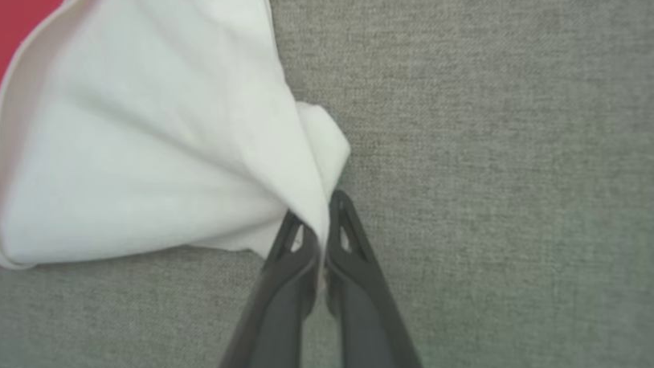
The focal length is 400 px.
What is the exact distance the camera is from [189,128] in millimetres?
128

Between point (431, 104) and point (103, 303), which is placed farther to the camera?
point (103, 303)

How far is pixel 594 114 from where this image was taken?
114 mm

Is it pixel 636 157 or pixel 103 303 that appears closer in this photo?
pixel 636 157

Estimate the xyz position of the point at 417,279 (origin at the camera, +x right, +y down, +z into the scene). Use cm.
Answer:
(2.6, 2.8, 11.9)

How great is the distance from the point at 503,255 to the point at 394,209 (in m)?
0.033

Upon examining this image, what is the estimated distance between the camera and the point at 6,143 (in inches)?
5.31

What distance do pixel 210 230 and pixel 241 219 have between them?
0.011 meters

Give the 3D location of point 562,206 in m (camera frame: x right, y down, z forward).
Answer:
(0.066, 0.006, 0.113)

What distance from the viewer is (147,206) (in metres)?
0.129

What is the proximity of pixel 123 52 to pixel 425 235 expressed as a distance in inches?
4.73

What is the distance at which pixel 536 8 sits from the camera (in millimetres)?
119

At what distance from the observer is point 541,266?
0.371ft

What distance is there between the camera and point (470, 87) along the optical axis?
0.121 meters

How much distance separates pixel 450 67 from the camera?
12.3 centimetres

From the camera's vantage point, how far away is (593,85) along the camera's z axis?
115mm

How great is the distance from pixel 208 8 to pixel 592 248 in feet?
0.469

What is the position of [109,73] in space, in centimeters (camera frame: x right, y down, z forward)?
(-7.7, -3.9, 13.3)

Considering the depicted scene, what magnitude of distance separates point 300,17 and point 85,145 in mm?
88

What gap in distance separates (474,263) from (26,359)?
168 mm
